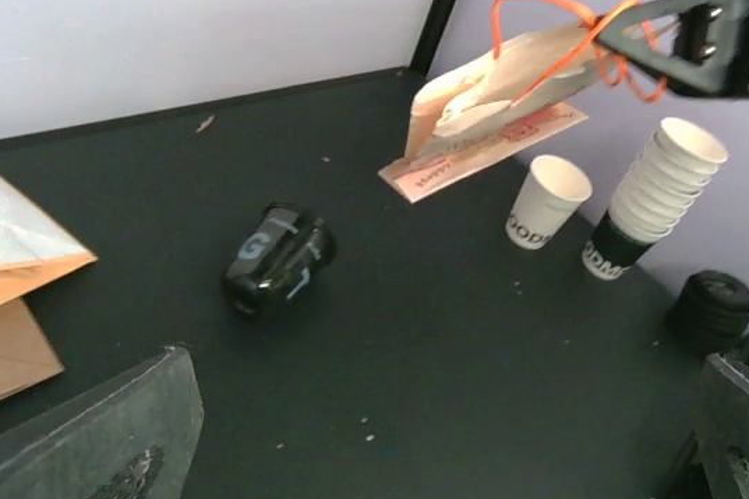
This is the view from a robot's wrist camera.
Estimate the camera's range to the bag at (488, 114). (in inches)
approx. 14.5 in
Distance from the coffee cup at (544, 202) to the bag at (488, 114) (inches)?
approx. 14.1 in
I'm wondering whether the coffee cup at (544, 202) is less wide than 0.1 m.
yes
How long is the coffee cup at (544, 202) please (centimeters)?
approx. 13.2 cm
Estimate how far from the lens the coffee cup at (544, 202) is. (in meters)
approx. 0.707 m
